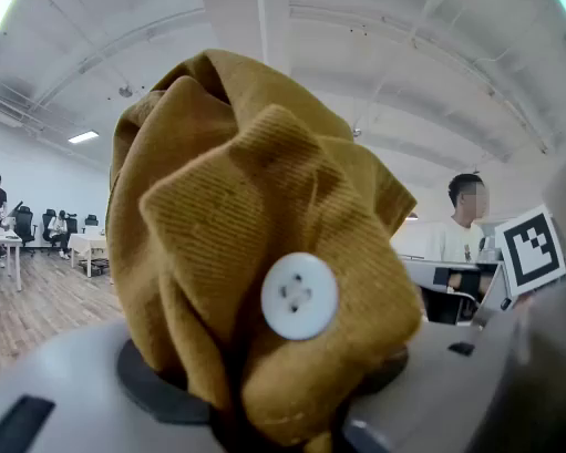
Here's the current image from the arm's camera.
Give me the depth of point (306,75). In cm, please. ~196 cm
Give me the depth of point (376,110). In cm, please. ~224 cm
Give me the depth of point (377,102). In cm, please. ~215 cm
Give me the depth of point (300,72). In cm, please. ~194 cm
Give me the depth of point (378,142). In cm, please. ~357 cm
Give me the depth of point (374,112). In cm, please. ~227 cm
